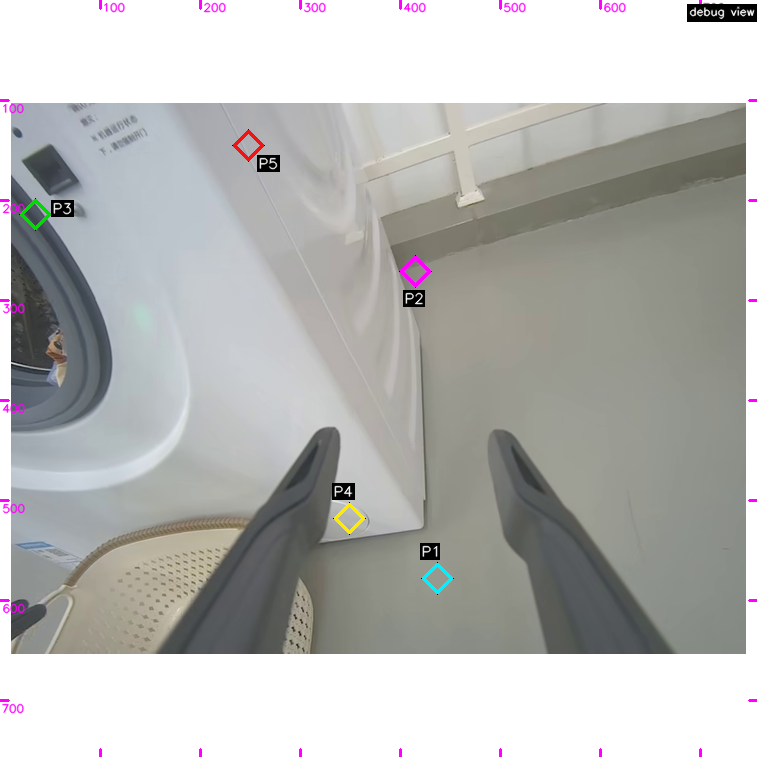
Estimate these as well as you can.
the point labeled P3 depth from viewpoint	227 mm
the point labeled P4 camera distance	412 mm
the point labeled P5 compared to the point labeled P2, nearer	the point labeled P5
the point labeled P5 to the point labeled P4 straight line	351 mm
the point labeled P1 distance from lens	395 mm
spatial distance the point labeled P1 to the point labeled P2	704 mm
